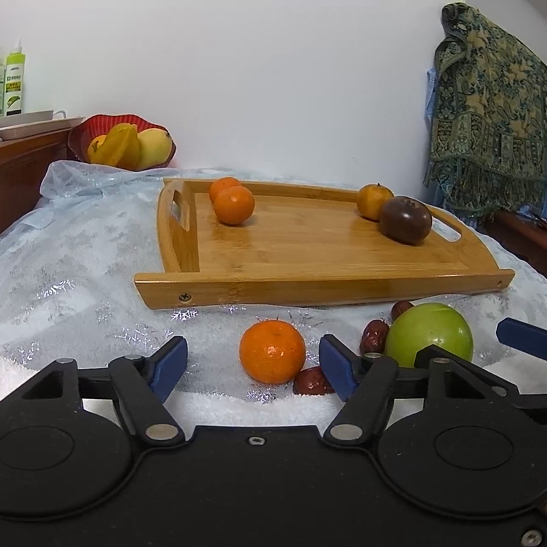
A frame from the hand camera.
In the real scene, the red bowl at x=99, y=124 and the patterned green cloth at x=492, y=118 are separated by 103.9 cm, point to point.
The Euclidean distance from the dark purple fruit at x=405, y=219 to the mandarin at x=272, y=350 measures 25.7 cm.
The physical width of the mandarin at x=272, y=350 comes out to 3.4 cm.
